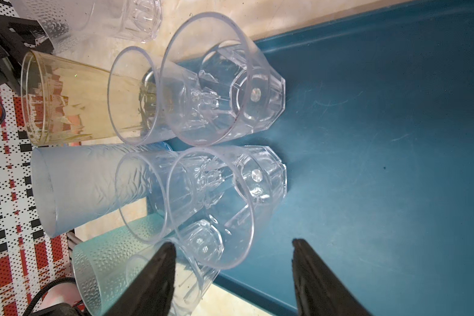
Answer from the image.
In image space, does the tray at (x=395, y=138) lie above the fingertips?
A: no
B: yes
B
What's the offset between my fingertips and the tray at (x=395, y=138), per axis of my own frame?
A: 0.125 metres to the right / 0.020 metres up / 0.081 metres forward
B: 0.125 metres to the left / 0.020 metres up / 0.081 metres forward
A
